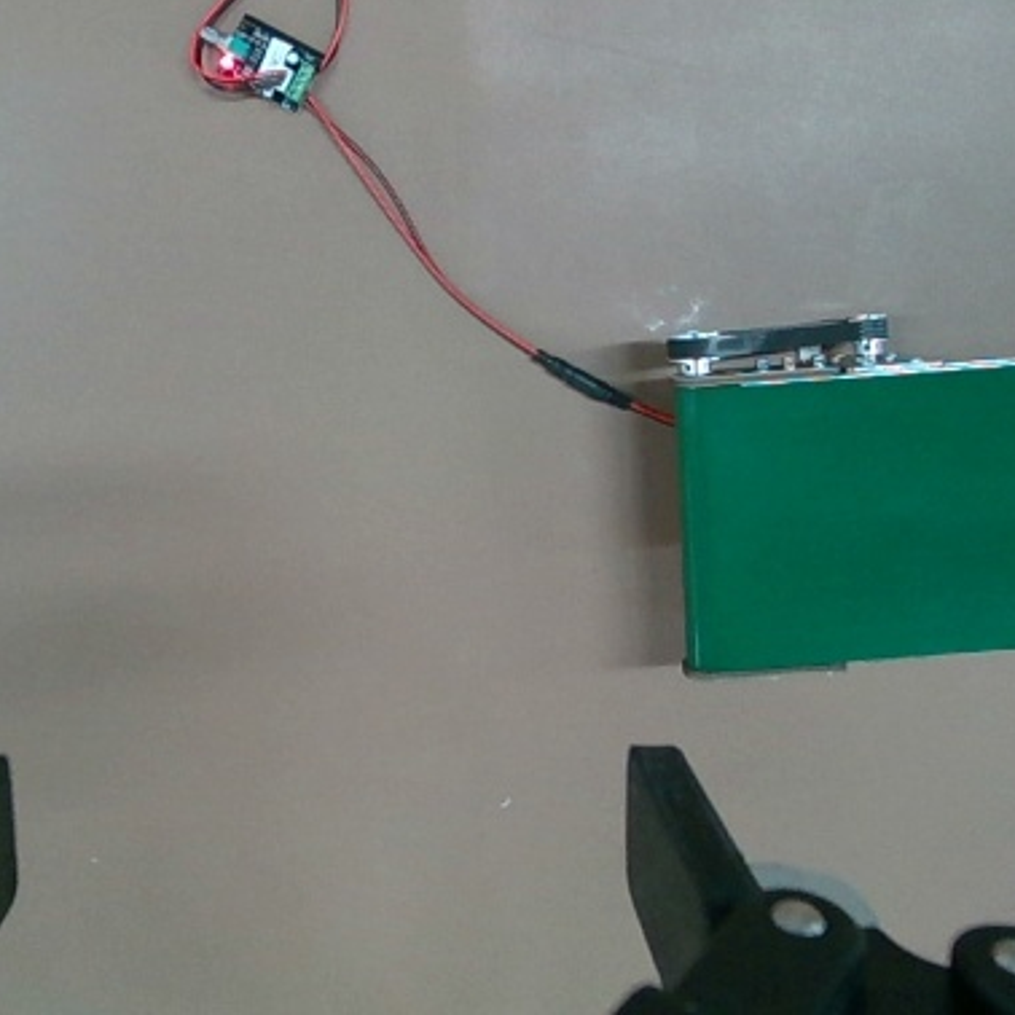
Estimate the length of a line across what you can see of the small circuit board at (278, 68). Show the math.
True size ~ 4.9 cm
Endpoints: (227, 43), (309, 84)
Apparent size = sqrt((309 - 227)**2 + (84 - 43)**2) = 92 px
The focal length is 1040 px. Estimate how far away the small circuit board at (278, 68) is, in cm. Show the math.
Depth = focal length * true size / apparent size = 1040 * 4.9 / 92 = 55.4 cm
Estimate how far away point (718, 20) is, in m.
0.562
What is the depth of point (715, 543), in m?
0.528
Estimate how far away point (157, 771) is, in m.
0.617
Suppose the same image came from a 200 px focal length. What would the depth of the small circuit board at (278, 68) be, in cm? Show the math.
Depth = focal length * true size / apparent size = 200 * 4.9 / 92 = 10.7 cm
